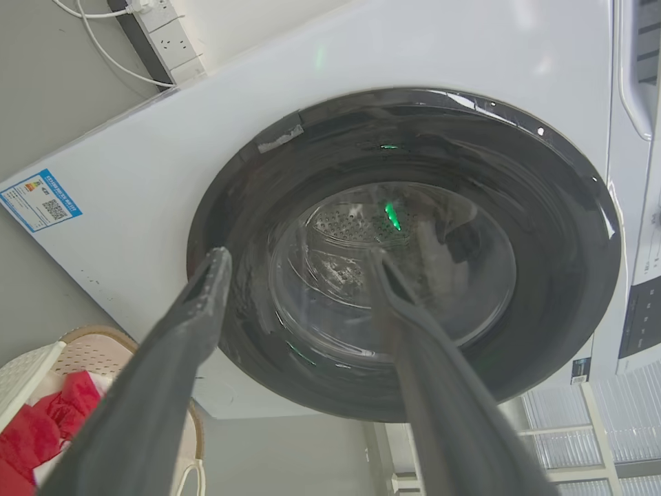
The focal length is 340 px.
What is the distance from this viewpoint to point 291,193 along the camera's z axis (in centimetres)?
35.8

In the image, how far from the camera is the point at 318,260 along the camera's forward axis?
0.485 meters

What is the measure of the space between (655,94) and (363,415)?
52.6 centimetres

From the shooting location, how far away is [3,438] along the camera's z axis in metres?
0.352

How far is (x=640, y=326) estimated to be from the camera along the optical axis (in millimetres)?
508

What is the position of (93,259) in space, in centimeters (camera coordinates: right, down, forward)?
(-36.3, 1.8, 48.8)

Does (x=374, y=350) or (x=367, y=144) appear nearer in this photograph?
(x=367, y=144)

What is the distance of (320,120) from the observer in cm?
30.1

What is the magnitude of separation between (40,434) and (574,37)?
0.711m

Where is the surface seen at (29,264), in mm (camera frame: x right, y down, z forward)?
(-461, 26, 473)

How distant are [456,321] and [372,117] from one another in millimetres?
330

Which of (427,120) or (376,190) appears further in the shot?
(376,190)

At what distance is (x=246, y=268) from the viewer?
42.5cm

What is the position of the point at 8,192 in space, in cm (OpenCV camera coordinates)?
(-46.2, -7.9, 43.4)

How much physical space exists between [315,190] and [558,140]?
8.72 inches

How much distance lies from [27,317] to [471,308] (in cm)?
63.4

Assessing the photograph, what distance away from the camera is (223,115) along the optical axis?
1.126 ft

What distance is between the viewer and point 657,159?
355mm

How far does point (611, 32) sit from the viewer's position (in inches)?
11.35

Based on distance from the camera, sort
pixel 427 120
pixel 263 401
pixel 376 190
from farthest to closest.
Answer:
pixel 263 401 > pixel 376 190 > pixel 427 120

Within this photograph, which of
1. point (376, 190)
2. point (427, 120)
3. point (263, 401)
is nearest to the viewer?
point (427, 120)

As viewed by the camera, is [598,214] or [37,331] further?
[37,331]

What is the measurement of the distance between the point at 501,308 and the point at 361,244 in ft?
0.641
